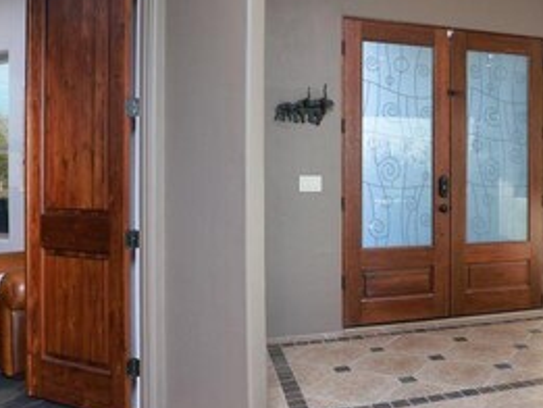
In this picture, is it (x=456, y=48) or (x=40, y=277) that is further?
(x=456, y=48)

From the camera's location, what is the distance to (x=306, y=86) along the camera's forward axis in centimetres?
453

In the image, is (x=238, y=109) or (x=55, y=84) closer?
(x=238, y=109)

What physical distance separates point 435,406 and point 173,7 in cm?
252

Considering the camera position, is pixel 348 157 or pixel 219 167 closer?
pixel 219 167

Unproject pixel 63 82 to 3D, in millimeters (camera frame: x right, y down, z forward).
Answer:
(-1053, -663, 3496)

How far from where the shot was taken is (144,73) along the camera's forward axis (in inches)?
127

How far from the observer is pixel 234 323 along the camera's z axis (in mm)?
2982

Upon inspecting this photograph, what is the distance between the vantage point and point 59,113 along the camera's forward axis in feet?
11.6

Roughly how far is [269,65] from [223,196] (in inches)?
70.4

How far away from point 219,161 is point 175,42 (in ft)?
2.27

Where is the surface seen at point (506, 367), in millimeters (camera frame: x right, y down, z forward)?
(1508, 1060, 3543)

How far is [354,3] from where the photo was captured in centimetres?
453

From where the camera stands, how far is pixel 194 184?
3156 mm

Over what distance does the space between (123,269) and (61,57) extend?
1209 mm

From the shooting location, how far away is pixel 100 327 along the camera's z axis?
3360 mm

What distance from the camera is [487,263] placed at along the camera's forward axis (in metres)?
4.78

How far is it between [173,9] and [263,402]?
205 cm

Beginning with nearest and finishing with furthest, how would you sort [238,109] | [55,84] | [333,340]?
[238,109] < [55,84] < [333,340]

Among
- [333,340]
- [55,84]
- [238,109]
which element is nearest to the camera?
[238,109]

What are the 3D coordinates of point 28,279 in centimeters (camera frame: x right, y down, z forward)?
(-125, 40, 366)

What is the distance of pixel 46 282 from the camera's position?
363 centimetres

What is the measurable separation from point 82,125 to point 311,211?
1799mm
